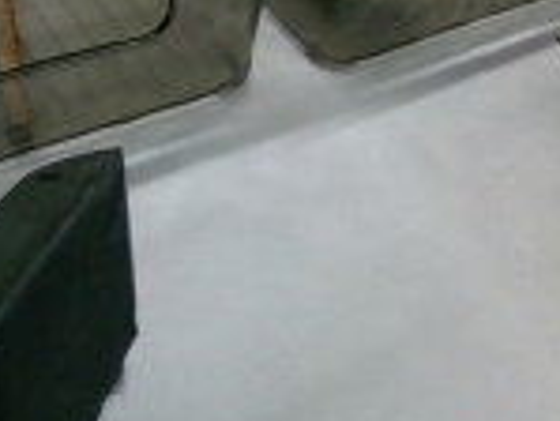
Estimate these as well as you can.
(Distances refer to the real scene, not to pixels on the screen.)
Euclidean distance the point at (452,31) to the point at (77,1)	13.5 centimetres
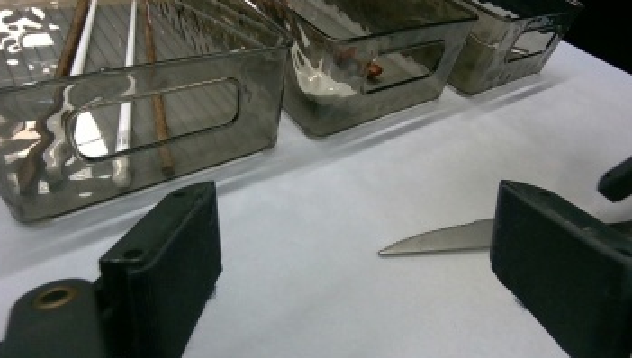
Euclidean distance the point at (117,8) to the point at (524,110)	40.0 centimetres
